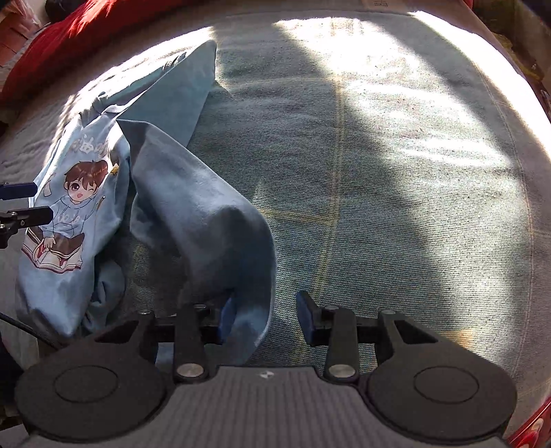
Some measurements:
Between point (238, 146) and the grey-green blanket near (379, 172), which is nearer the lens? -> grey-green blanket near (379, 172)
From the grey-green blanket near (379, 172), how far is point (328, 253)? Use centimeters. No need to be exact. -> 8
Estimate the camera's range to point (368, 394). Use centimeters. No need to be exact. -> 5
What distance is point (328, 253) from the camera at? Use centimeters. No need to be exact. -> 18
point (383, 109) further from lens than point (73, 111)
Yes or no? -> No.
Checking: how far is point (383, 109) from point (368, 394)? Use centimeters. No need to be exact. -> 23
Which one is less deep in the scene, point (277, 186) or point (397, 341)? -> point (397, 341)
